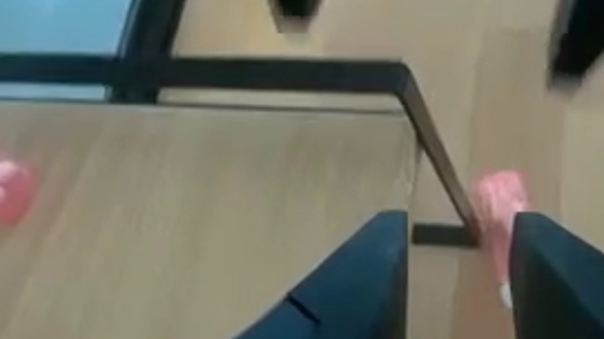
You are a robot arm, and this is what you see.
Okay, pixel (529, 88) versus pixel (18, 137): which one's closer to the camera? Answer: pixel (18, 137)
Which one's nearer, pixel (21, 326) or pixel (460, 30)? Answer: pixel (21, 326)
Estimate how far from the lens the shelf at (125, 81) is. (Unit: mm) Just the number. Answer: 251
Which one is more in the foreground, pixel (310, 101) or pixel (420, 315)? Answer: pixel (310, 101)
